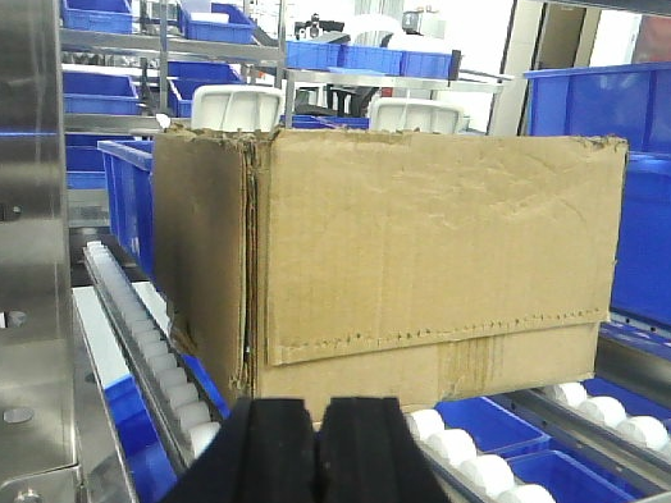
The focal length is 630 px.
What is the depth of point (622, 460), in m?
0.466
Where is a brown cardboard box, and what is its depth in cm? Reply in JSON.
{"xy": [424, 268], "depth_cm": 42.7}
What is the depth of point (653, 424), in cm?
47.4
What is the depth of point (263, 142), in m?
0.377
